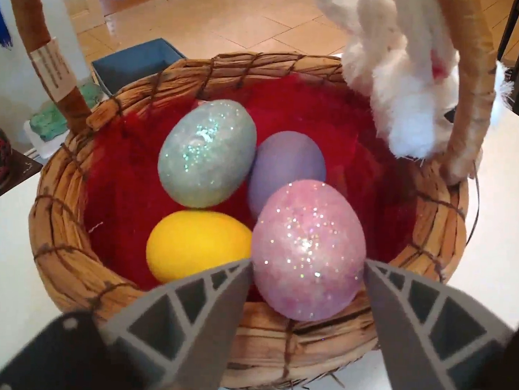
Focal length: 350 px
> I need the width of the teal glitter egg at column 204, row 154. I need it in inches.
About 2.1 inches, judging by the image.
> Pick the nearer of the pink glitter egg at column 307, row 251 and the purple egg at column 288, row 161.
It's the pink glitter egg.
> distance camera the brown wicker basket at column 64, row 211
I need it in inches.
Maybe 6.4 inches.
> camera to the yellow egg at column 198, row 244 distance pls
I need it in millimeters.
It's about 145 millimeters away.
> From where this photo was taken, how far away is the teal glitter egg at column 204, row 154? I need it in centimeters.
It's about 14.9 centimeters away.
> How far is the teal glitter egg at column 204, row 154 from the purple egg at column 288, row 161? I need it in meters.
~0.039 meters
